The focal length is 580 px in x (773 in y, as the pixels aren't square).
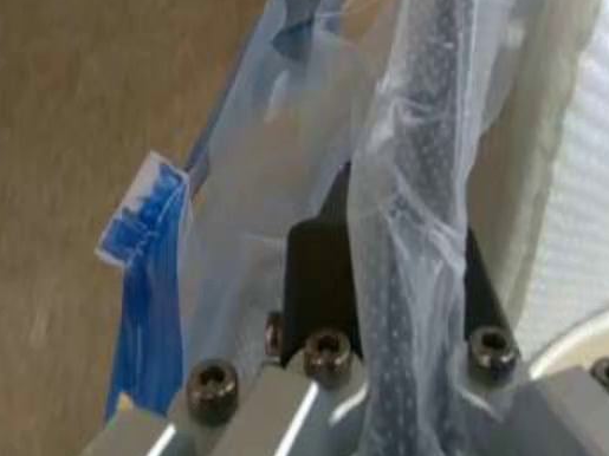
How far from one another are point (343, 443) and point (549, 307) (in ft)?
0.301

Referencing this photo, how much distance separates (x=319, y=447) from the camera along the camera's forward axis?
0.089m

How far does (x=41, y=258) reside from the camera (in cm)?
52.5

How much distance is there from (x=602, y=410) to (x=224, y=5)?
62.0 centimetres

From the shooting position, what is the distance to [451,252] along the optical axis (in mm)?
106

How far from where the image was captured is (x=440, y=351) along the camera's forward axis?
100mm

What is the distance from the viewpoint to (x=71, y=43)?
0.606 meters

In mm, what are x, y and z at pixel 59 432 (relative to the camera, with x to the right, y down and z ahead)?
(-200, 126, 478)

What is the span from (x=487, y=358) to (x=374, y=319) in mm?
20

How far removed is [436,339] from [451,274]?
0.034 feet

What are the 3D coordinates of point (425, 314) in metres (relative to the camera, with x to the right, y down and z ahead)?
(0.021, 0.011, 0.100)

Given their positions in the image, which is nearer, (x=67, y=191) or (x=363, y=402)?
(x=363, y=402)

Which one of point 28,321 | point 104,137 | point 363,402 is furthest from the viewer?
point 104,137

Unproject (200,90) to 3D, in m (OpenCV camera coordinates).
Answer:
(-0.109, -0.109, 0.606)

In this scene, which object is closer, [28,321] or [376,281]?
[376,281]

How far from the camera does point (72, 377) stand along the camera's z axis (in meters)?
0.493

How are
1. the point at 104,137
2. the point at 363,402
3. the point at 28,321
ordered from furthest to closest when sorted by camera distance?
the point at 104,137, the point at 28,321, the point at 363,402

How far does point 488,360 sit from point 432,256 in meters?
0.017

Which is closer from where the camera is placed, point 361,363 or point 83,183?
point 361,363

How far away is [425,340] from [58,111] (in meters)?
0.556

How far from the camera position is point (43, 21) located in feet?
2.002

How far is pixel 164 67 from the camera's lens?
24.07 inches

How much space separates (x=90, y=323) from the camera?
51.0 centimetres
